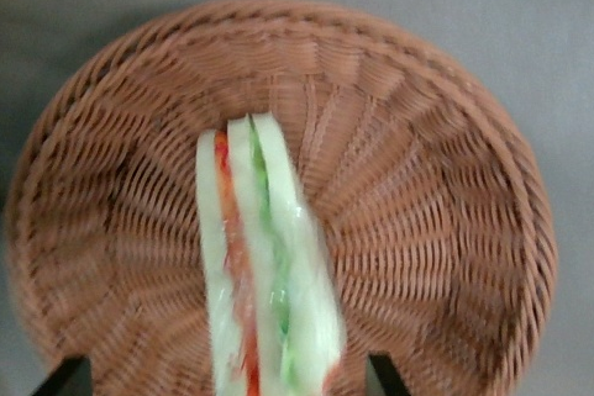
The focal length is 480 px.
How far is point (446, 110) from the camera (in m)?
0.239
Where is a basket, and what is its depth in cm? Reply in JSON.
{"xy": [443, 185], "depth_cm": 28.1}
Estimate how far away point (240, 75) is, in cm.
26.6
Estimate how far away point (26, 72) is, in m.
0.287
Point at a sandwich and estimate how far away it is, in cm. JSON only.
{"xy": [263, 270], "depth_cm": 20.8}
